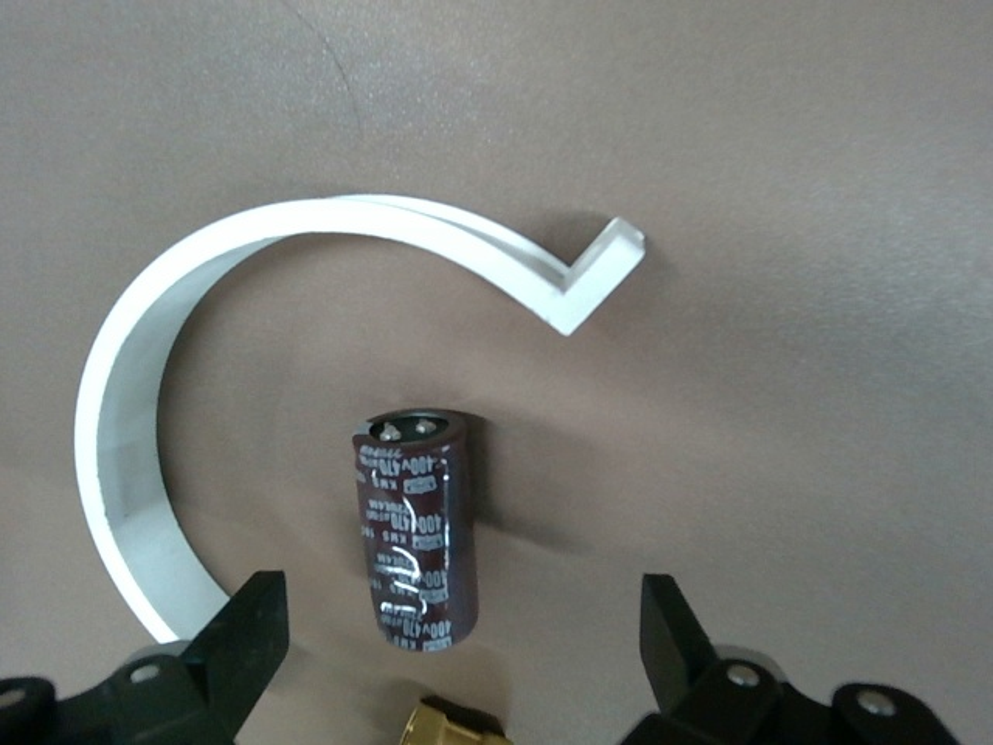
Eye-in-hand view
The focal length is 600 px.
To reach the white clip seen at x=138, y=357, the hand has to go left.
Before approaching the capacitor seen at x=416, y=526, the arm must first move 1.1 centimetres to the left and 2.6 centimetres up.
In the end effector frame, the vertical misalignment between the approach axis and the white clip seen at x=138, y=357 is 6.8 centimetres up.
